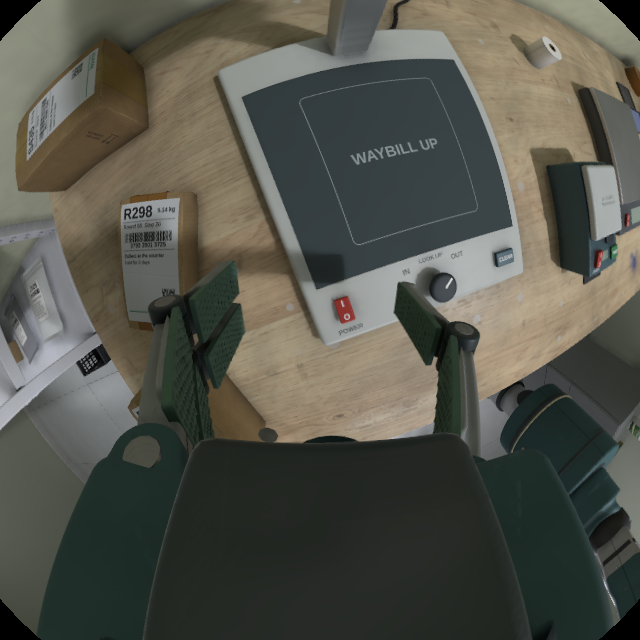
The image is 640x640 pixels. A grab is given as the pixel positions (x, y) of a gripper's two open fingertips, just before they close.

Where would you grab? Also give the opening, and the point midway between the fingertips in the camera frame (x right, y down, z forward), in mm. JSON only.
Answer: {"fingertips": [[328, 316], [360, 300]], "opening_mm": 37, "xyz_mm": [25, -12, 260]}

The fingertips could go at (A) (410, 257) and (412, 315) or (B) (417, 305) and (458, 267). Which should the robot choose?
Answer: B

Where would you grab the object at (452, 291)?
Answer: [[426, 306], [447, 262]]

